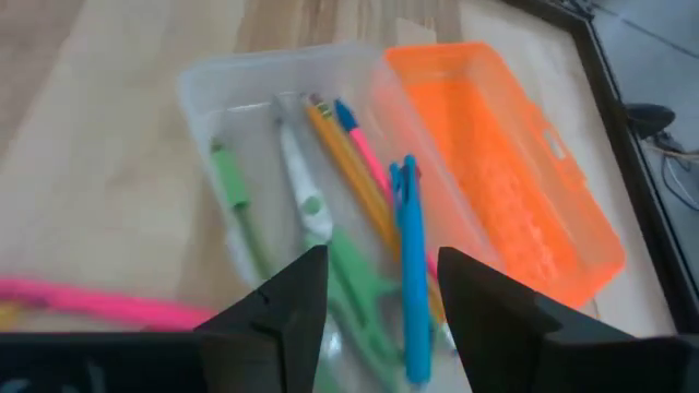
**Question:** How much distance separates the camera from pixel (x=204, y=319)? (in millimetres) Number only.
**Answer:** 165

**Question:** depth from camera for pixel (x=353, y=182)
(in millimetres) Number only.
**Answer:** 229

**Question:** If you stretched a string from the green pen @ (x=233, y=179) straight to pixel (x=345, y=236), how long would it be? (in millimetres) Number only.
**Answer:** 70

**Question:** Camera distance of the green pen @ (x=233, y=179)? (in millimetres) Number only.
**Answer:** 195

